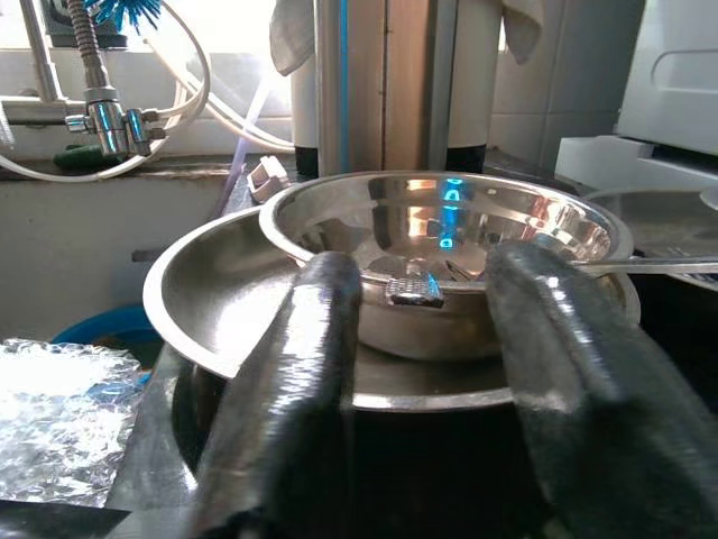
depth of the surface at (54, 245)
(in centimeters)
53.8
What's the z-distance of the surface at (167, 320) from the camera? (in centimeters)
14.9
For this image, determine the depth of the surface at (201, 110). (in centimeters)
39.7
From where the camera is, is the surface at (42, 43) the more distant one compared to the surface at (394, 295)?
yes
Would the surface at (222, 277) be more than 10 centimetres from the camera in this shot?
yes
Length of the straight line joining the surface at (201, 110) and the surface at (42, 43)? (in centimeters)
23.0
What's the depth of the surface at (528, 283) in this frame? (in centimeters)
7.6
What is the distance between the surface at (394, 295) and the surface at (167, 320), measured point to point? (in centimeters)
7.9
